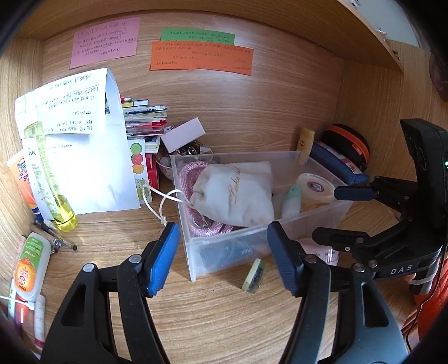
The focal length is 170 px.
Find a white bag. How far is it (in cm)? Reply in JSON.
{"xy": [232, 193], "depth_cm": 17.2}
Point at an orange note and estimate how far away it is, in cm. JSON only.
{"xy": [167, 55], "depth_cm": 25.0}
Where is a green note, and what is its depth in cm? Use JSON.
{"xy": [212, 35], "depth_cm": 25.0}
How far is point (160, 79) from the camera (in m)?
0.28
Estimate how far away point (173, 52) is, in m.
0.25
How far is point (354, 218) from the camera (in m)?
0.27
